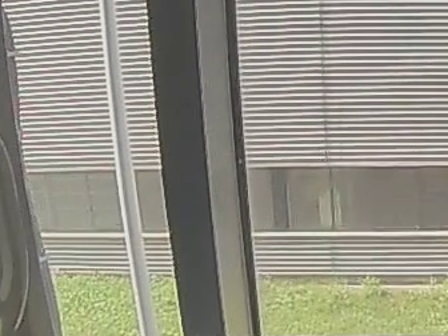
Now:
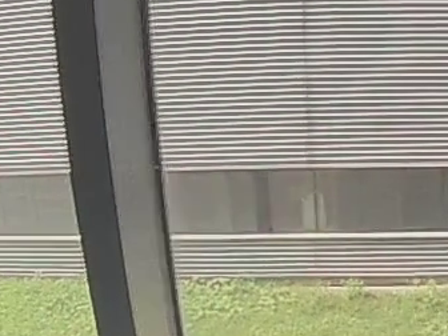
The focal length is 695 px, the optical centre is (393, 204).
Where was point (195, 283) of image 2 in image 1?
[274, 277]
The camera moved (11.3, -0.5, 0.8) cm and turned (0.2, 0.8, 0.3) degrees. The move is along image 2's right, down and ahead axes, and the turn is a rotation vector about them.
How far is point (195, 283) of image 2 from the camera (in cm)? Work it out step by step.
Same point in image 1: (274, 277)
Lens distortion: too large to triangulate
Estimated depth ≈ 110.0 cm
